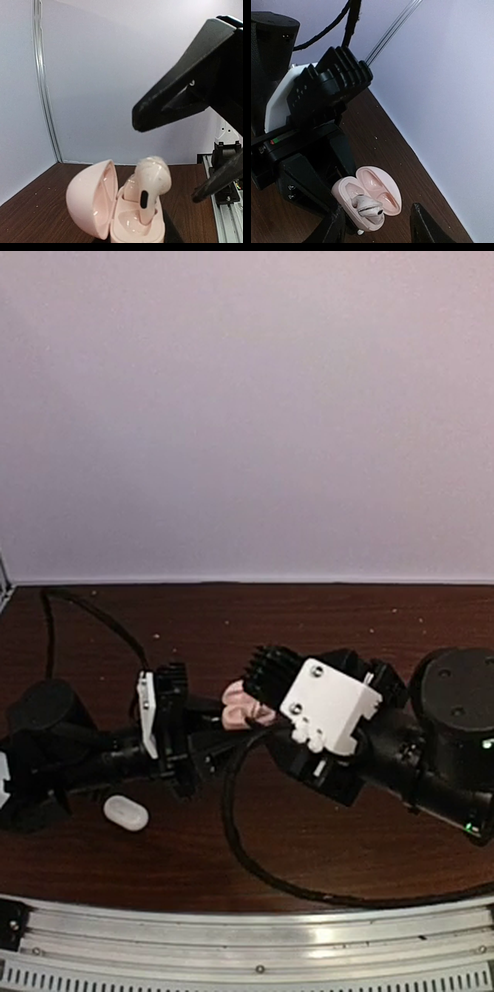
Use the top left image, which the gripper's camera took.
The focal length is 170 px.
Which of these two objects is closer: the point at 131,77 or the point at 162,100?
the point at 162,100

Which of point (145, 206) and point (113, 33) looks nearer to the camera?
point (145, 206)

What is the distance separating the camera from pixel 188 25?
0.559 metres

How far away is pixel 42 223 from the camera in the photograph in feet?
1.338

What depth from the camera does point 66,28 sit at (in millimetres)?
721

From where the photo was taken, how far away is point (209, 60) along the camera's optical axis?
2.94 inches

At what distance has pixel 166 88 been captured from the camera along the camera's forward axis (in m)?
0.074

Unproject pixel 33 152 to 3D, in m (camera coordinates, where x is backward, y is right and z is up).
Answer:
(-0.743, -0.417, -0.141)

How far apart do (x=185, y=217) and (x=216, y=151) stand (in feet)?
0.620

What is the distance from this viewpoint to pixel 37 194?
0.563 meters

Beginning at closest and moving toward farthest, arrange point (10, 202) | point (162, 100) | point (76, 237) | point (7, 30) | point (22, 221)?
point (162, 100)
point (76, 237)
point (22, 221)
point (10, 202)
point (7, 30)

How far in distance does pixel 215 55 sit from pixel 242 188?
505 millimetres

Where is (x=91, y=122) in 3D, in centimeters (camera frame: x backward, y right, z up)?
(-78.8, -13.8, -0.3)

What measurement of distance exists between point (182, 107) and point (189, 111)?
0.011 m

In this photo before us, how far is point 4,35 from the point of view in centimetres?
58.8

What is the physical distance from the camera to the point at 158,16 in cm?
58.8

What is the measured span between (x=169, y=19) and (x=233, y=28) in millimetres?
623

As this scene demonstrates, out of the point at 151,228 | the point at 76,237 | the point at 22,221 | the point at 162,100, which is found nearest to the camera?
the point at 151,228

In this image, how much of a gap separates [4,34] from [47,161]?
25.27 inches

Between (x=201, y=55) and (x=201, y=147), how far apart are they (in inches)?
26.14

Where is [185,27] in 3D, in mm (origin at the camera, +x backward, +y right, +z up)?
(-564, 240, 365)

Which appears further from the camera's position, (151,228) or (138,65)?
(138,65)

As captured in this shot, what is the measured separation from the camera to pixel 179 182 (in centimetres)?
52.3
